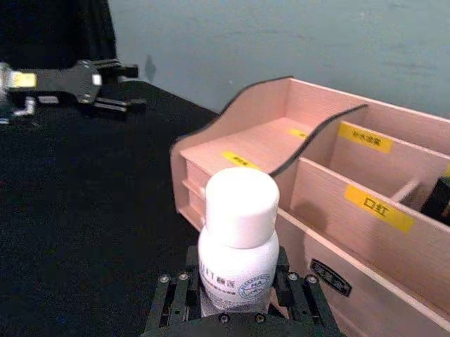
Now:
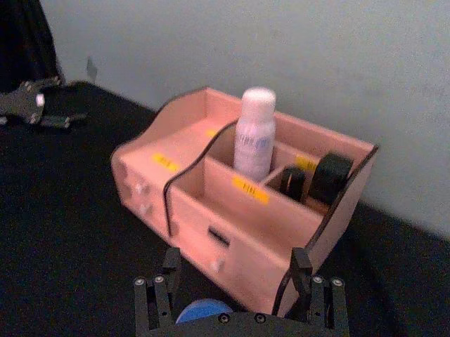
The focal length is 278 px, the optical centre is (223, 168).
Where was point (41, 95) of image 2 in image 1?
[98, 76]
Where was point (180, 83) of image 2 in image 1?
[249, 79]
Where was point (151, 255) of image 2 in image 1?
hidden
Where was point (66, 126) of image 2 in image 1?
[122, 110]
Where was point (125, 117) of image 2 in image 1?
[183, 116]
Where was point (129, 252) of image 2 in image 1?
hidden
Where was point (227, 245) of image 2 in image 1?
[346, 291]
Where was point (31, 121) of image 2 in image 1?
[84, 101]
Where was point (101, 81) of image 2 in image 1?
[159, 81]
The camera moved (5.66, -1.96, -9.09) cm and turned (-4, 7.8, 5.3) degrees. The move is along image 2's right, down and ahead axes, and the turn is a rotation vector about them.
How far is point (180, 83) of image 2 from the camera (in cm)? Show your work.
Same point in image 1: (249, 79)
Lens distortion: small
Without the rotation = (249, 79) rotated by (4, -7.8, -5.3) degrees = (202, 57)
Shift in y = 57 - 83 = -26 px
Pixels from centre = 57 - 168 = -111 px
Depth = (focal length * move down - pixels from centre * move ahead) / shift = (278 * (-1.96) - (-111) * (-9.09)) / (-26) = (-544.88 - 1008.99) / (-26) = -1553.87 / (-26) = 59.8 cm
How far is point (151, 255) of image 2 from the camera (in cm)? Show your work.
Same point in image 1: hidden, so can't triangulate
Depth ≈ 35.1 cm
